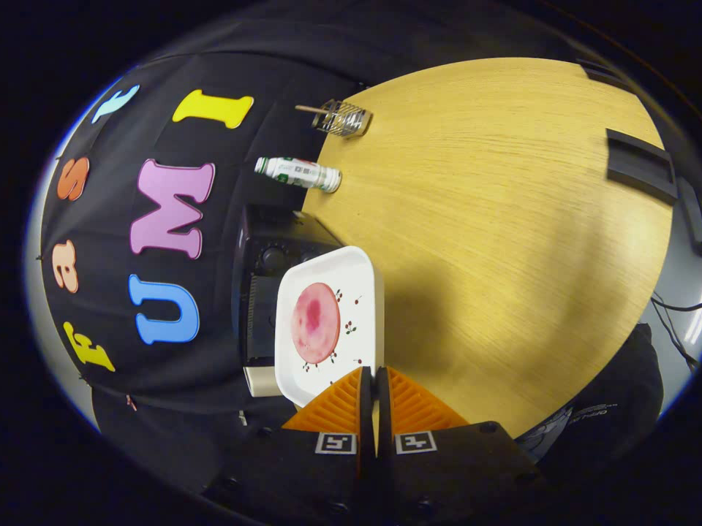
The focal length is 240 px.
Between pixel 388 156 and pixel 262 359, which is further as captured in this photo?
pixel 262 359

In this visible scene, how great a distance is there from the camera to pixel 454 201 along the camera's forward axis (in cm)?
26.2

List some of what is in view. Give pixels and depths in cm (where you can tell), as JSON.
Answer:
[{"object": "wooden table", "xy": [488, 219], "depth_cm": 22.1}, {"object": "white plate", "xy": [356, 275]}, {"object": "dark toaster oven", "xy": [263, 292], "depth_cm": 38.7}]

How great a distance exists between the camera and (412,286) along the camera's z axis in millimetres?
313

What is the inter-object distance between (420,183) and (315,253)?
0.684 feet

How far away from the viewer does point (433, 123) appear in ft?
0.965

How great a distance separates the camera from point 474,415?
0.641ft

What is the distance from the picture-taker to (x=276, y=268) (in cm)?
37.5

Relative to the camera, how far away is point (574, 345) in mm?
125

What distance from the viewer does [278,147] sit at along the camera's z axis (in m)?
0.730

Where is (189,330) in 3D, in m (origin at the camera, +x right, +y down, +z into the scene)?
(-0.667, 0.299, 0.771)

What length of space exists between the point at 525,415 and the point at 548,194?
256mm

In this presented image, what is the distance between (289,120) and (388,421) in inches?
37.47

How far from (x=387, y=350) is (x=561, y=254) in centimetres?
28.6

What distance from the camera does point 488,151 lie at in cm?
21.7

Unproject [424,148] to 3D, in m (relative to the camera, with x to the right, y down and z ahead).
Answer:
(0.105, -0.200, 0.311)

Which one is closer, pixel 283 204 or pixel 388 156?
pixel 388 156

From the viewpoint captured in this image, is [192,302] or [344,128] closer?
[344,128]
